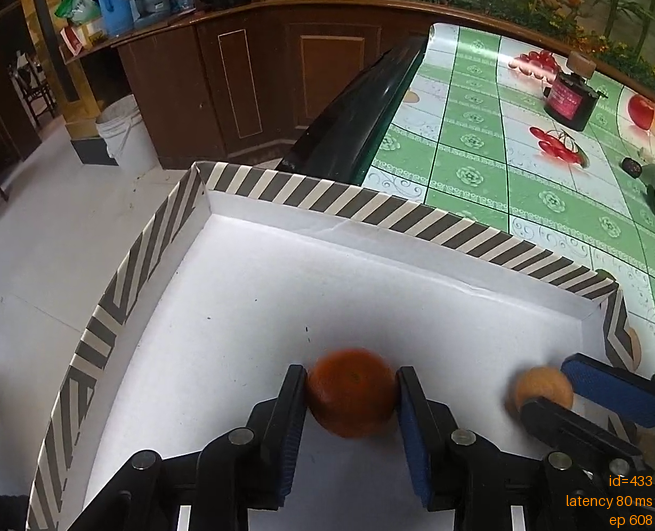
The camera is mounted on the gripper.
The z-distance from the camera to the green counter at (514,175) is 0.219m.
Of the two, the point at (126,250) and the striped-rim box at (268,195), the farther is the point at (126,250).
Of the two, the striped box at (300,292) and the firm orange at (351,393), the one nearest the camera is the firm orange.
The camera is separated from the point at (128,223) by 1.244m.
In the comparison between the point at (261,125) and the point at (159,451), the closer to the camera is the point at (159,451).
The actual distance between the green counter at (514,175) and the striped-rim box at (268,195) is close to 0.187m.
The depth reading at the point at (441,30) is 0.358m.
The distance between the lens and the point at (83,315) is 0.993m.
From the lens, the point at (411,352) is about 0.134m away.
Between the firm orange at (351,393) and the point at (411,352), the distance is 0.045m.
